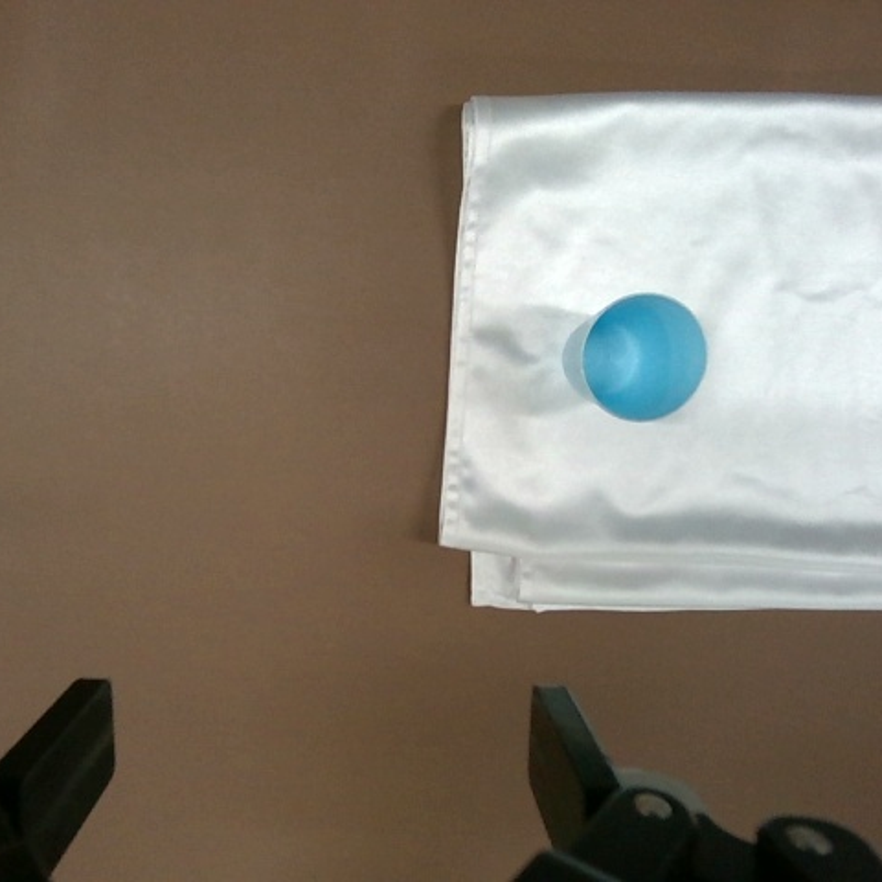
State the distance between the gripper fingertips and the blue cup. around 40.5 centimeters
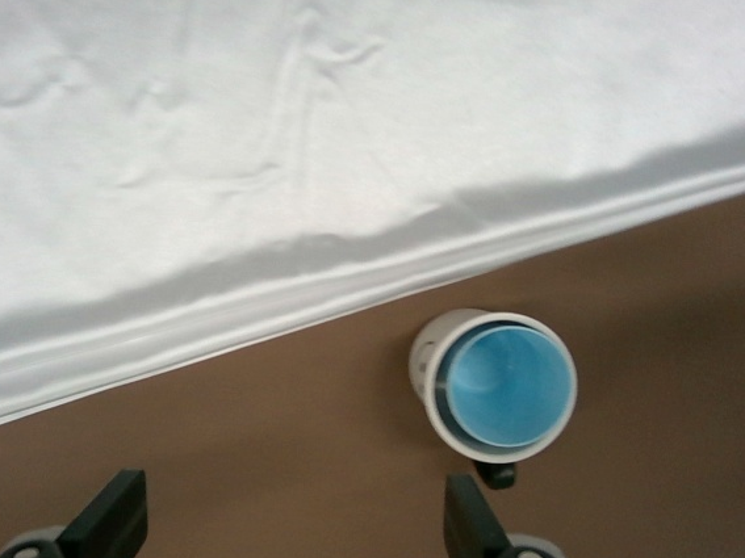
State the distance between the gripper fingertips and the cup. around 25.9 centimeters
